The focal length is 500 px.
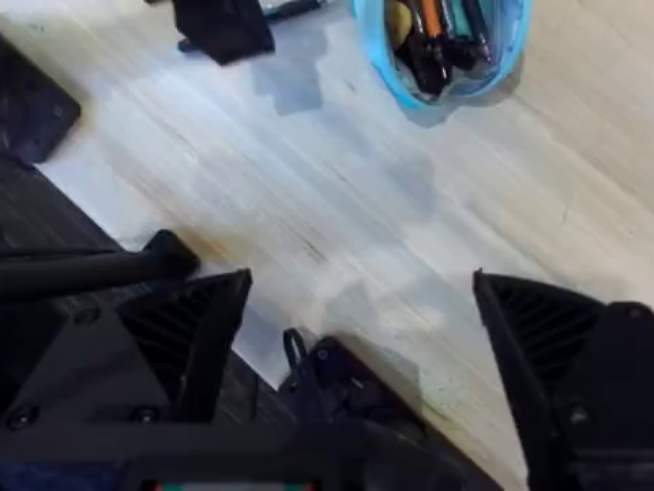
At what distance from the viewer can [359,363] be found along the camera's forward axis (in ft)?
1.366

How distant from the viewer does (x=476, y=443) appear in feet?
1.331

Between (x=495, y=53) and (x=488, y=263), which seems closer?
(x=495, y=53)

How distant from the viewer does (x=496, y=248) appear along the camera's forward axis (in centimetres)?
39.8

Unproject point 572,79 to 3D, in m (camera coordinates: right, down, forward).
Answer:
(0.196, -0.132, 0.384)

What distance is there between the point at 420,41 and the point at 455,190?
0.390 feet

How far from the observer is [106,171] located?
1.506 ft

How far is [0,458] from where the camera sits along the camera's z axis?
104 millimetres

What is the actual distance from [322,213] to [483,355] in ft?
0.582

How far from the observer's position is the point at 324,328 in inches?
16.78

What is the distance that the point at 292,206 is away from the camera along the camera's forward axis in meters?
0.429

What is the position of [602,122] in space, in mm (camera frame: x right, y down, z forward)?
(218, -98, 380)

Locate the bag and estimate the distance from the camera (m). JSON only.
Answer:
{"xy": [384, 62], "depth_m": 0.326}

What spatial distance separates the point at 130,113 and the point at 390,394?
334 millimetres

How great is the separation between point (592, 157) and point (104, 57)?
1.402ft

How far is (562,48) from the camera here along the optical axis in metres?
0.385

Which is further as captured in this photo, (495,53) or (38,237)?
(38,237)
